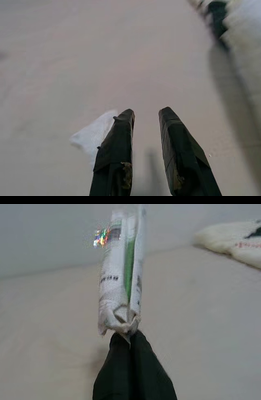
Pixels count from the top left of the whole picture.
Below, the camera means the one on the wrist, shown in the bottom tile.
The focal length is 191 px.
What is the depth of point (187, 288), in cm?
52.1
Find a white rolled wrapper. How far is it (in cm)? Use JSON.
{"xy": [121, 283], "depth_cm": 12.2}
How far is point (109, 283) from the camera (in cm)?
12.2
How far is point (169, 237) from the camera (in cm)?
84.4
